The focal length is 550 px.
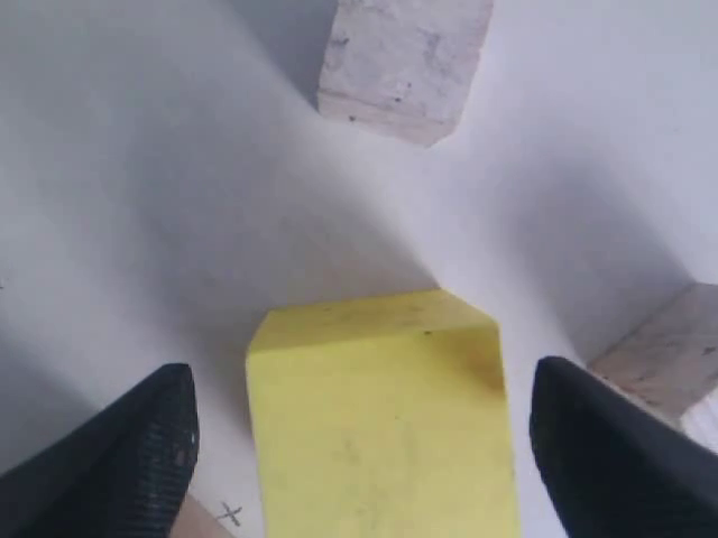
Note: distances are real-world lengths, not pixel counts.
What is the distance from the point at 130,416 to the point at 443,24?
11.5 cm

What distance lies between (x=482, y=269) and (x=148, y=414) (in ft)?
0.41

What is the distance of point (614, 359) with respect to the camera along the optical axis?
7.35 inches

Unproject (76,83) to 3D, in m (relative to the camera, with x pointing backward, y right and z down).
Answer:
(-0.175, -0.088, -0.052)

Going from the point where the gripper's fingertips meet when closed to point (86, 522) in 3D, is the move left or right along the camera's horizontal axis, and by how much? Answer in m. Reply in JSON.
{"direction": "left", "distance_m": 0.038}

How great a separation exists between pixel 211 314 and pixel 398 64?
0.325 feet

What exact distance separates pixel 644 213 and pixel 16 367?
0.703 ft

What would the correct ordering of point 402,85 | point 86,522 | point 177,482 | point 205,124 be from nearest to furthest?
1. point 86,522
2. point 177,482
3. point 402,85
4. point 205,124

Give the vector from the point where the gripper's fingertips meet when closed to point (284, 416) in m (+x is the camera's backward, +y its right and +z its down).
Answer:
(-0.004, -0.018, 0.004)

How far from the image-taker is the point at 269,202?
0.596 ft

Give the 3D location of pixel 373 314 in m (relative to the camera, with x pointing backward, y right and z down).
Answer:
(-0.155, 0.005, 0.019)

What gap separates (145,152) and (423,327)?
108 millimetres

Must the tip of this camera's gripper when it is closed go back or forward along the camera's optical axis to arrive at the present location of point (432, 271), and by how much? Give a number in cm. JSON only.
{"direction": "forward", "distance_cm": 6.7}

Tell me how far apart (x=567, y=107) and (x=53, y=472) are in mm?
177

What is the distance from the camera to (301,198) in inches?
7.18

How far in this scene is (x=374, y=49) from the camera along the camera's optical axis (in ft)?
0.46

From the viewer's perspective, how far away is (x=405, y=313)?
0.496ft

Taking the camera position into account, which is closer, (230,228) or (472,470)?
(472,470)

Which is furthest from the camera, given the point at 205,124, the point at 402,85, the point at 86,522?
the point at 205,124

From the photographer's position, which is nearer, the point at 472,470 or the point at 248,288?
the point at 472,470

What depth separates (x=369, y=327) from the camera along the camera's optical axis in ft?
0.45

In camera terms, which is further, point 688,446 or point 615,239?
point 615,239

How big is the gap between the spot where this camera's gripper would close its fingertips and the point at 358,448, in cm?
1.3

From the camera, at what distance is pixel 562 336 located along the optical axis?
0.19 meters

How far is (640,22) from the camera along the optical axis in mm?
189

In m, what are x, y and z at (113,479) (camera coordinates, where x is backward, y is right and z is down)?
(-0.084, -0.036, 0.035)

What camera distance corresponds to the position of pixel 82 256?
0.18 m
